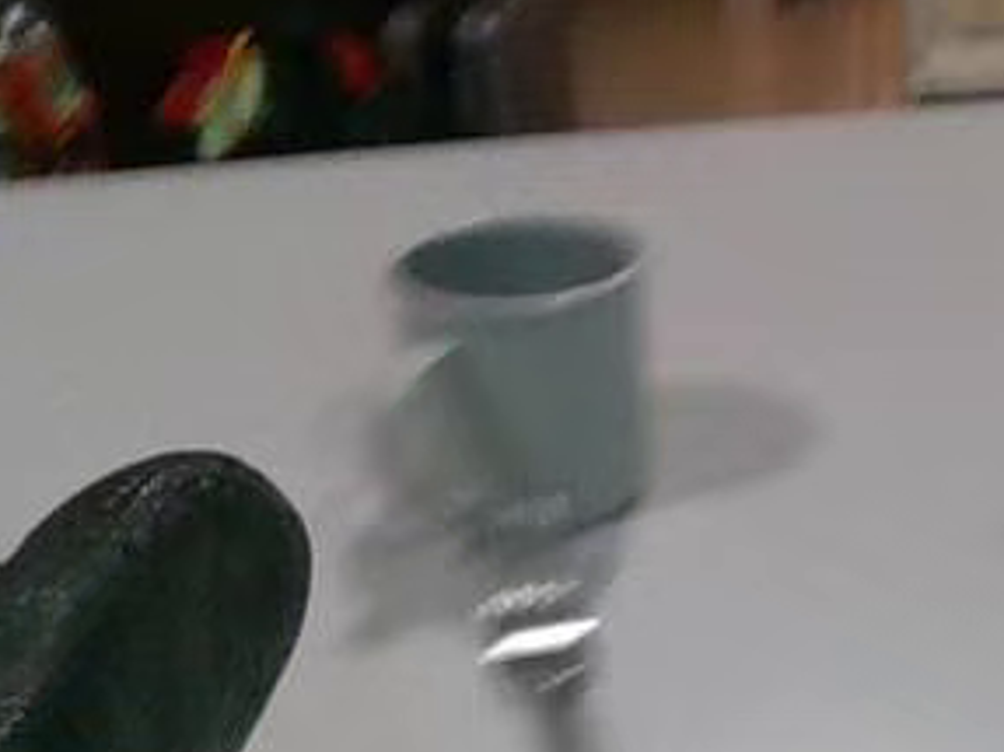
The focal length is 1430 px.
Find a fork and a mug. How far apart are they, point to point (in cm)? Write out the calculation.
Fork: pixel (536, 620), depth ~ 39.5 cm
Mug: pixel (522, 309), depth ~ 39.1 cm
Gap across the image ~ 8.6 cm
Depth gap = 39.5 - 39.1 = 0.4 cm
Distance = sqrt(gap across the image**2 + depth gap**2) = sqrt(8.6**2 + 0.4**2) = 8.6 cm
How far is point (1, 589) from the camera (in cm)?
7.6
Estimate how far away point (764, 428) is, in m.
0.49
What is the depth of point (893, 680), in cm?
36.6
